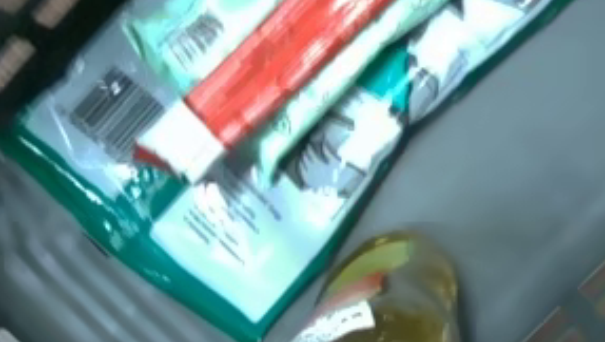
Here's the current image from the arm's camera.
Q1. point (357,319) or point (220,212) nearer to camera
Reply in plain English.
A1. Point (357,319) is nearer.

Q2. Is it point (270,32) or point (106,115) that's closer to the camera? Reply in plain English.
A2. Point (270,32) is in front.

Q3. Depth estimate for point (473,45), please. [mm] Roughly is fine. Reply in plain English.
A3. 263 mm from the camera.

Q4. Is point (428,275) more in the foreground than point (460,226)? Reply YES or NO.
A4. YES

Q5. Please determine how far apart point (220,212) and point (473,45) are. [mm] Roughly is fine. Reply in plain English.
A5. approx 124 mm

